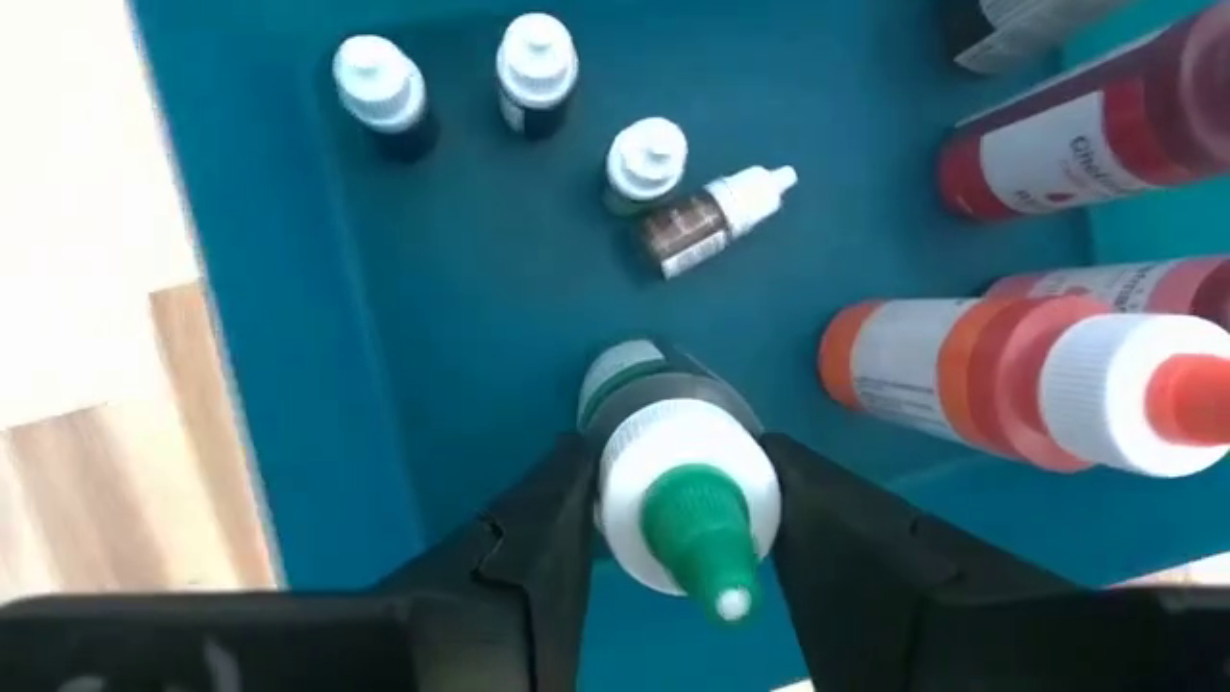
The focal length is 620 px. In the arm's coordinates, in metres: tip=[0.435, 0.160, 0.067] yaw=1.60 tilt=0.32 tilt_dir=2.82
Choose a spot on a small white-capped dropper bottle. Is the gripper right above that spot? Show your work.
Small white-capped dropper bottle: pixel (377, 77)
Spot straight below the gripper: (678, 455)
Offset right in the picture ≈ -0.059 m
Offset up in the picture ≈ 0.075 m
Picture right, in the arm's axes = (cos(yaw), sin(yaw)) = (cos(1.60), sin(1.60)) = (-0.029, 1.000)
Picture up, in the arm's axes = (-sin(yaw), cos(yaw)) = (-1.000, -0.029)
Move = offset right × picture right + offset up × picture up = -0.059 × (-0.029, 1.000) + 0.075 × (-1.000, -0.029) = (-0.073, -0.061) m
Goal = tip + move = (0.435, 0.160) + (-0.073, -0.061) = (0.362, 0.099) m
Distance to move = √((-0.073)² + (-0.061)²) = 0.095 m
Lined up (within 0.02 m)? 0.095 ≥ 0.02, so no
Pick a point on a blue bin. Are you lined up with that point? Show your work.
Blue bin: pixel (429, 287)
Spot straight below the gripper: (678, 455)
Offset right in the picture ≈ -0.057 m
Offset up in the picture ≈ 0.033 m
Picture right, in the arm's axes = (cos(yaw), sin(yaw)) = (cos(1.60), sin(1.60)) = (-0.029, 1.000)
Picture up, in the arm's axes = (-sin(yaw), cos(yaw)) = (-1.000, -0.029)
Move = offset right × picture right + offset up × picture up = -0.057 × (-0.029, 1.000) + 0.033 × (-1.000, -0.029) = (-0.031, -0.058) m
Goal = tip + move = (0.435, 0.160) + (-0.031, -0.058) = (0.404, 0.102) m
Distance to move = √((-0.031)² + (-0.058)²) = 0.066 m
Lined up (within 0.02 m)? 0.066 ≥ 0.02, so no
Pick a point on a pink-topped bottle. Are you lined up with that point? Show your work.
Pink-topped bottle: pixel (1180, 287)
Spot straight below the gripper: (678, 455)
Offset right in the picture ≈ 0.117 m
Offset up in the picture ≈ 0.032 m
Picture right, in the arm's axes = (cos(yaw), sin(yaw)) = (cos(1.60), sin(1.60)) = (-0.029, 1.000)
Picture up, in the arm's axes = (-sin(yaw), cos(yaw)) = (-1.000, -0.029)
Move = offset right × picture right + offset up × picture up = 0.117 × (-0.029, 1.000) + 0.032 × (-1.000, -0.029) = (-0.035, 0.116) m
Goal = tip + move = (0.435, 0.160) + (-0.035, 0.116) = (0.400, 0.276) m
Distance to move = √((-0.035)² + 0.116²) = 0.121 m
Lined up (within 0.02 m)? 0.121 ≥ 0.02, so no
